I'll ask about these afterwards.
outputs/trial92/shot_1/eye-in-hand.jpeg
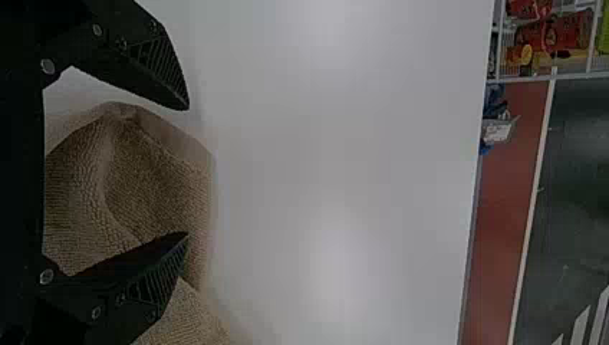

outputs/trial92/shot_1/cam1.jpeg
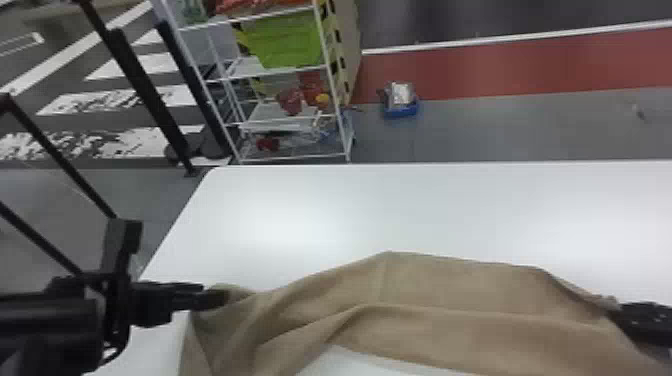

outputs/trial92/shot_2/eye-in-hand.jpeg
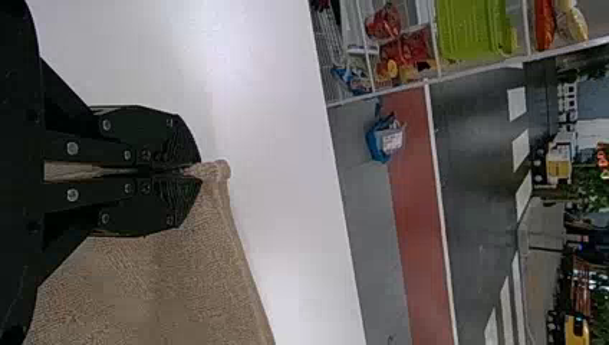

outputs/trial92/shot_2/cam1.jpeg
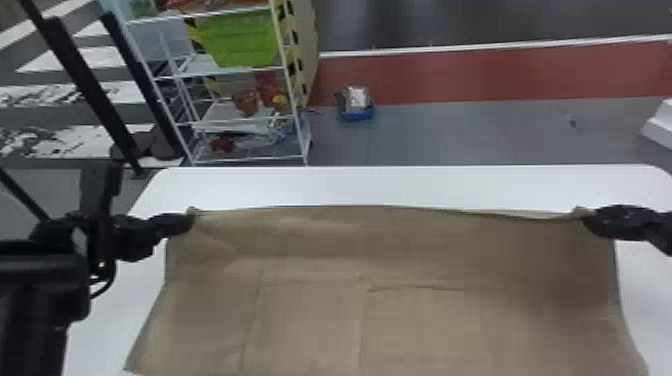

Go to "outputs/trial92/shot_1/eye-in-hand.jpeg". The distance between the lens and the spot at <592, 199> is 3475 millimeters.
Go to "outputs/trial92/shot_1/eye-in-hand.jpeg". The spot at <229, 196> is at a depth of 244 millimeters.
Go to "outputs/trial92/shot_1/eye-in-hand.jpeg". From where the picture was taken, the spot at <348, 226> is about 321 millimeters away.
